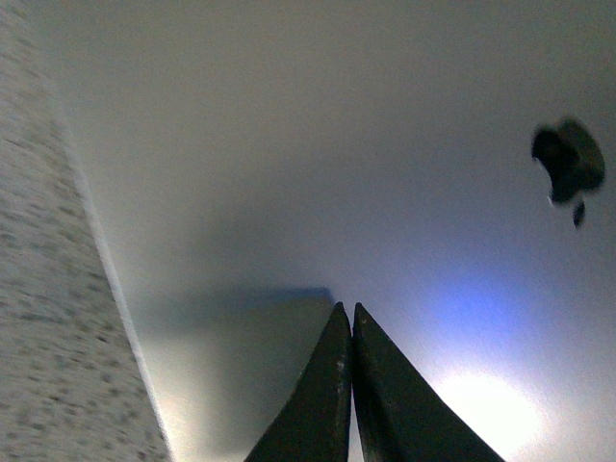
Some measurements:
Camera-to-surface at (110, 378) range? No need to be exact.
About 10 cm

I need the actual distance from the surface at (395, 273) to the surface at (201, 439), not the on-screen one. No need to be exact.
About 7 cm

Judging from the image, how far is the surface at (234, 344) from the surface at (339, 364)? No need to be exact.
About 4 cm

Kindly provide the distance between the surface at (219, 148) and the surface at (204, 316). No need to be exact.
About 4 cm

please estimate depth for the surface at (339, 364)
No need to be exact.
About 7 cm

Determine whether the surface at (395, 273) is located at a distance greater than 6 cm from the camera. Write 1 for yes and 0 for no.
1

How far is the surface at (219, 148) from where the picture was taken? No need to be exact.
About 10 cm

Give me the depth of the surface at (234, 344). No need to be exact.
About 10 cm

